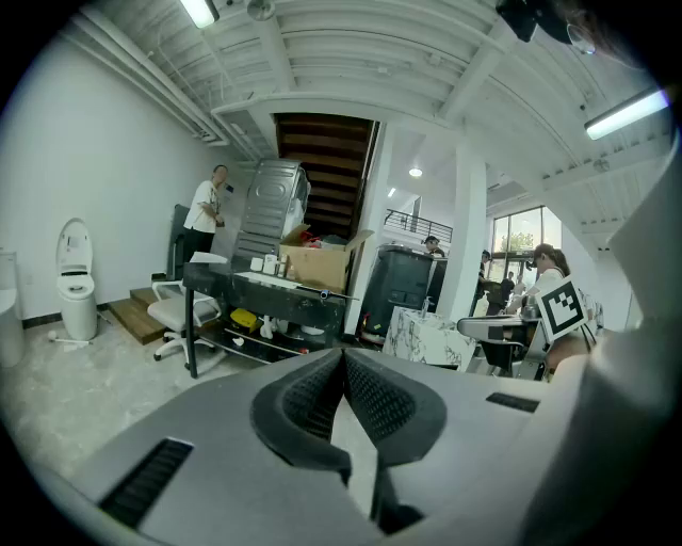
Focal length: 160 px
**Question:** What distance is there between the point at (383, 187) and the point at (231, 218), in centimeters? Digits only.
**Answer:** 318.2

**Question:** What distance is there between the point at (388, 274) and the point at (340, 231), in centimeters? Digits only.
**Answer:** 193.2

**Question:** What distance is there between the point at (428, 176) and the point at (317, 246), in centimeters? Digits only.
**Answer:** 266.8

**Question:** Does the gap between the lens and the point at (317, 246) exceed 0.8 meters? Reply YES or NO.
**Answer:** YES.

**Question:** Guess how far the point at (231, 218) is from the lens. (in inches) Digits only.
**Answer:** 117.4

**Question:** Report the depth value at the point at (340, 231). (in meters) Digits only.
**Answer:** 3.256

